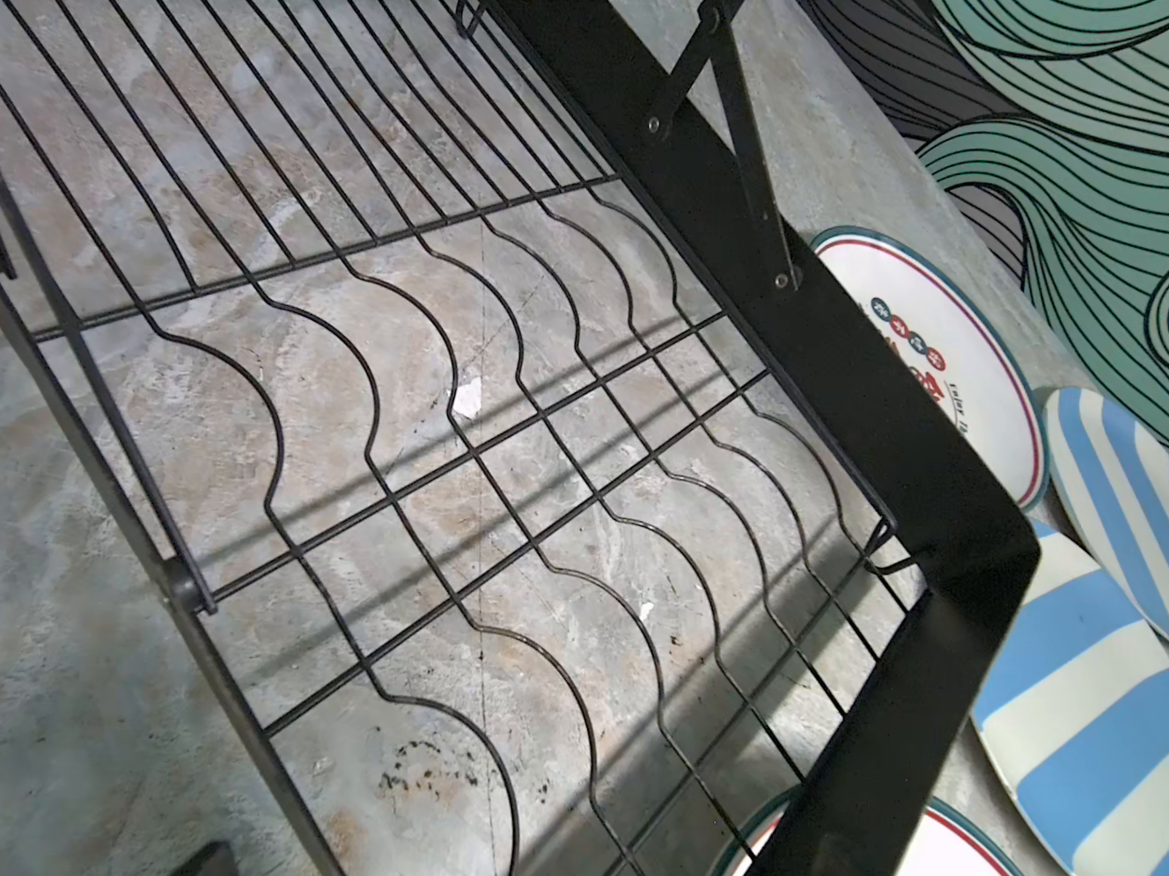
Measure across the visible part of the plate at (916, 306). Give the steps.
Physical size: about 19.1 cm
Opposite edges: (851, 227), (1046, 466)
Apparent size = sqrt((1046 - 851)^2 + (466 - 227)^2) = 308 px
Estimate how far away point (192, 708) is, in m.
0.168
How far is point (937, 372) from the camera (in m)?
0.403
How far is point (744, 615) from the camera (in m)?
0.251
